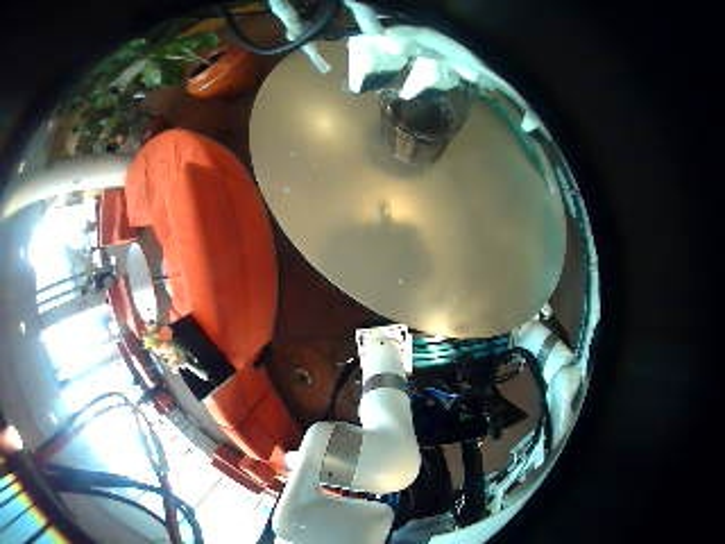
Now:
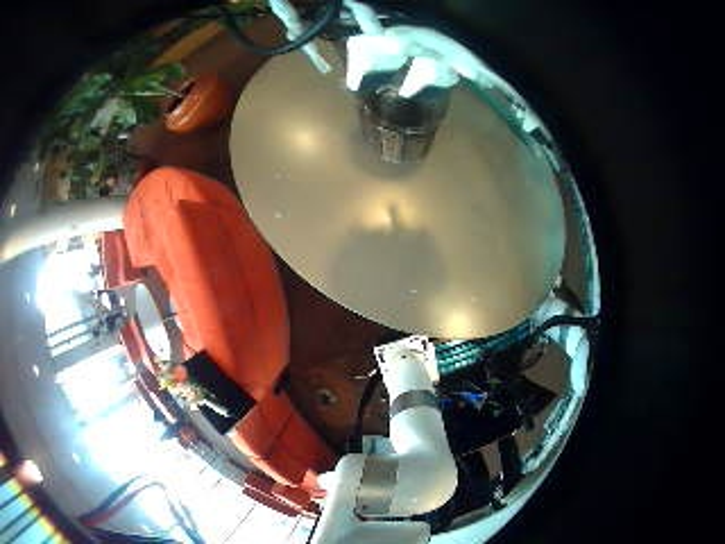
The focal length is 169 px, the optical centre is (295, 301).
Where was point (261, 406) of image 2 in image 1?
[240, 376]
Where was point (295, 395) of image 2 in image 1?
[274, 372]
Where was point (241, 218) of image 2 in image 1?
[246, 187]
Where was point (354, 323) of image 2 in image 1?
[340, 309]
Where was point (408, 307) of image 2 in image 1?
[393, 296]
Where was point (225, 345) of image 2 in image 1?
[213, 311]
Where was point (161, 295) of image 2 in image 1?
[155, 257]
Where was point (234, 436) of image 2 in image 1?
[210, 404]
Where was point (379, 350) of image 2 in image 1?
[360, 332]
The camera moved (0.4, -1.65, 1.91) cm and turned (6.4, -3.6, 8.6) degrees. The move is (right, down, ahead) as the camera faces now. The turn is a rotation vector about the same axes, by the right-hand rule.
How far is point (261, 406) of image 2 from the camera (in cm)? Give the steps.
Match in image 1: (240, 376)
Lens distortion: too large to triangulate
Depth ≈ 112.6 cm
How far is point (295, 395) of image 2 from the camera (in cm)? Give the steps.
Match in image 1: (274, 372)
Lens distortion: too large to triangulate
Depth ≈ 138.7 cm
